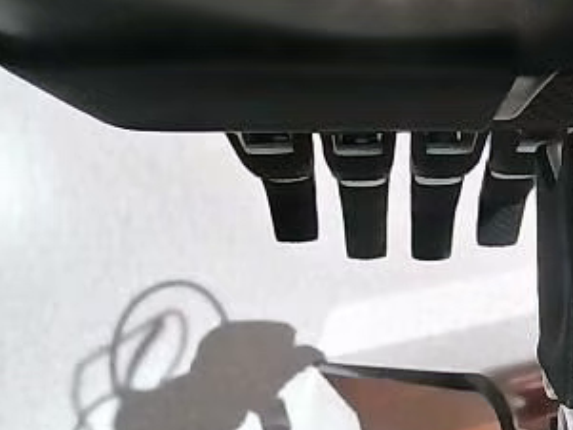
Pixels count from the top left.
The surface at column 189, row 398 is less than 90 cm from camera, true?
Yep
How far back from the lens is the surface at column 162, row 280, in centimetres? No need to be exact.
61
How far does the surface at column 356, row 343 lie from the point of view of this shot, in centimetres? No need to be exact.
62
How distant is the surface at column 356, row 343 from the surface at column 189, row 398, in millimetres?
168
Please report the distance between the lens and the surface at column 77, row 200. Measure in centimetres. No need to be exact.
63
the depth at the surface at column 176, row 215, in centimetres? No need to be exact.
64
